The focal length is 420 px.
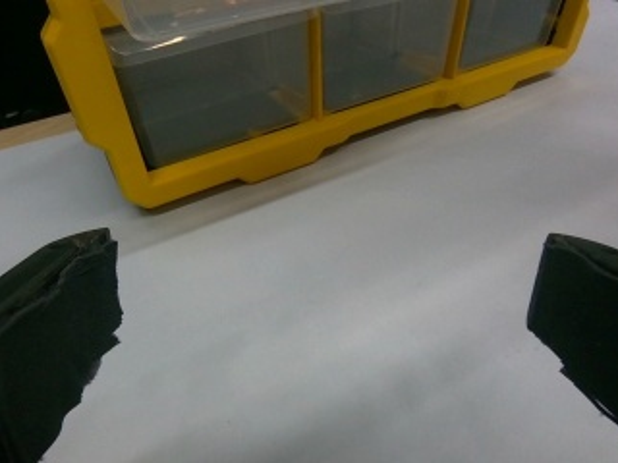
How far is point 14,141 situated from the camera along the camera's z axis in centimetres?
36.3

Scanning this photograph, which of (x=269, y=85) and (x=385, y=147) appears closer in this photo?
(x=269, y=85)

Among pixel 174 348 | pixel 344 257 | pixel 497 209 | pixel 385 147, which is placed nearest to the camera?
pixel 174 348

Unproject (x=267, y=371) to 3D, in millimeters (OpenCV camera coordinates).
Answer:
(-18, 60, 177)

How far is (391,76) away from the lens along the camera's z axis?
0.305m

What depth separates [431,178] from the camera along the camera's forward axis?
27.7 centimetres

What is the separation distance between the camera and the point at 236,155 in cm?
26.1

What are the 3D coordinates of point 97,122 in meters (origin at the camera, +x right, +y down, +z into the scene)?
(-0.107, -0.055, 0.205)

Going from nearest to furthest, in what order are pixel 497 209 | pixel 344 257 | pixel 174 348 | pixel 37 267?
pixel 37 267 → pixel 174 348 → pixel 344 257 → pixel 497 209

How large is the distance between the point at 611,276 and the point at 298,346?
0.137m

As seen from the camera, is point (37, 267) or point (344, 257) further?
point (344, 257)

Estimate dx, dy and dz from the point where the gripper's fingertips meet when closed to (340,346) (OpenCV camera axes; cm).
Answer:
(1.1, 4.3, 7.2)

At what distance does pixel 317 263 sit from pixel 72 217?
0.162 metres

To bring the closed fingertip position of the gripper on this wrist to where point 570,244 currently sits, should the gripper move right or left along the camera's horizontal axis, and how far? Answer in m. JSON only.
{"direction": "right", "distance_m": 0.042}

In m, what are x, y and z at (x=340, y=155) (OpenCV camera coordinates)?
(0.022, -0.054, 0.302)

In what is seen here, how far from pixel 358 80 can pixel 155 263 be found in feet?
0.596

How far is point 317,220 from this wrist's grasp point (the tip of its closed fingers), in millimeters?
136

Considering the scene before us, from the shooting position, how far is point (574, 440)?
15.4cm

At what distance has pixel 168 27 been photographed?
0.665ft

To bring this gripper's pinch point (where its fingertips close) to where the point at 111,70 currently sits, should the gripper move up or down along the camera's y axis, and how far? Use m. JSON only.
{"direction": "up", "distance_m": 0.085}

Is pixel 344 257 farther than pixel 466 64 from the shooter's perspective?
No

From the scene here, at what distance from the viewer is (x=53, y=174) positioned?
0.297m

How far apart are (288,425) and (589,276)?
124 mm

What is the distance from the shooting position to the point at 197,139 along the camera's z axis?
253mm

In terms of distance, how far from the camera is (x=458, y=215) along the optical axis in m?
0.249

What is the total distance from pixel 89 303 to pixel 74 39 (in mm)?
162

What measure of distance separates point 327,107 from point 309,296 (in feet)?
0.471
